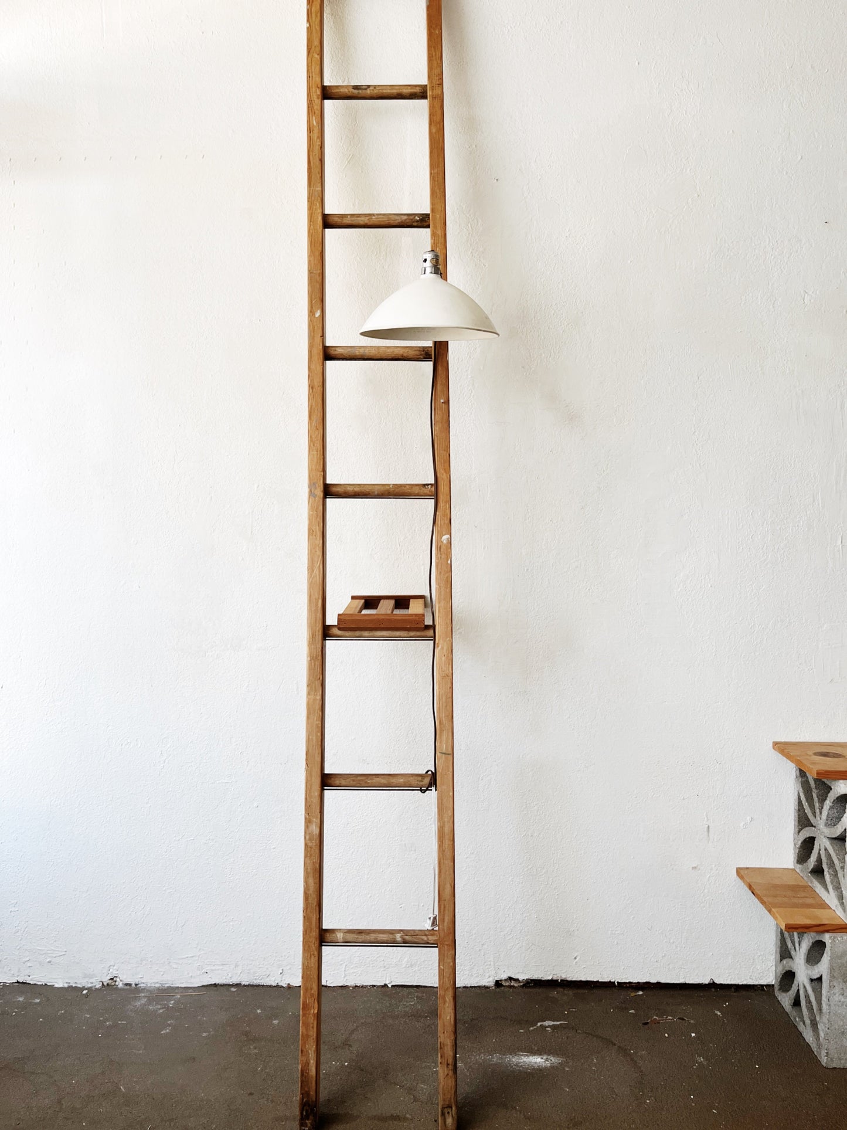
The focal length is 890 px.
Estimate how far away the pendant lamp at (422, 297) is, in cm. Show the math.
Edge pixels: (360, 332), (498, 332)
Real size ≈ 30.4 cm
Size in pixels = 498 - 360 = 138 px
Distance from the camera = focal length * real size / size in pixels = 890 * 30.4 / 138 = 196.1 cm
